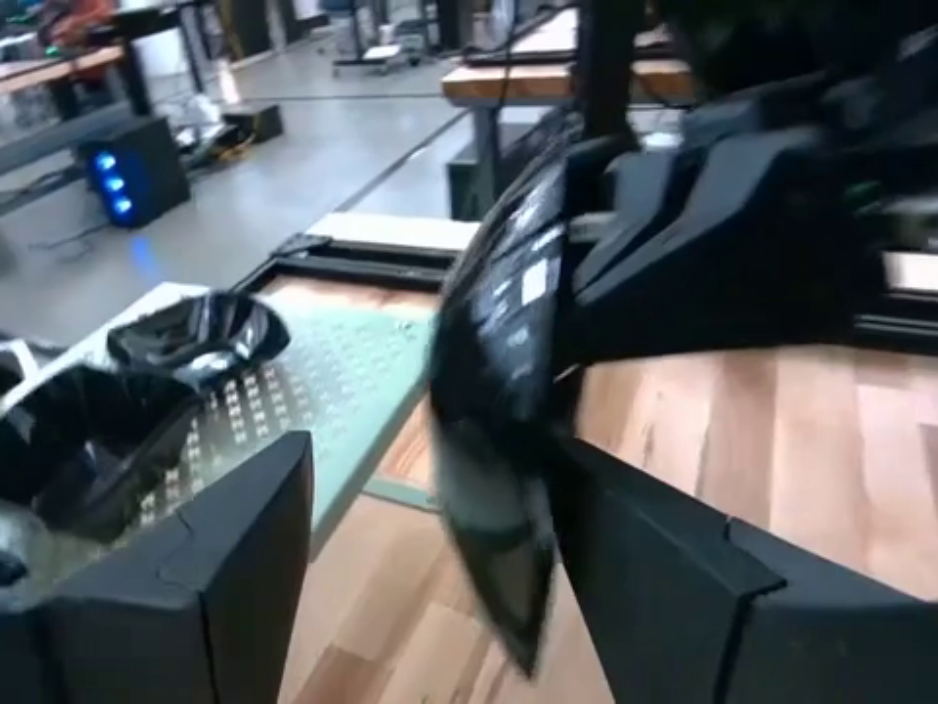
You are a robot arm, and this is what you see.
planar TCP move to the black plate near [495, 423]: 0.7 cm right, 1.2 cm up
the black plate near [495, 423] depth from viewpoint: 9.9 cm
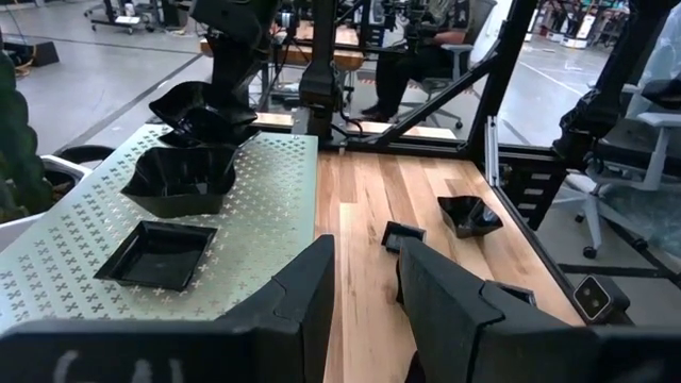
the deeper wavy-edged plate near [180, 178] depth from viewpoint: 34.0 cm
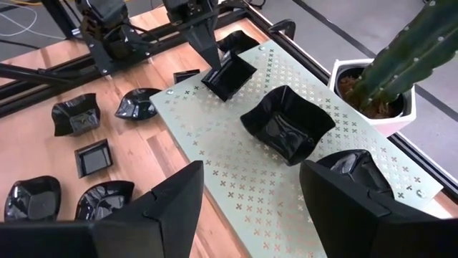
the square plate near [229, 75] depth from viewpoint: 33.4 cm
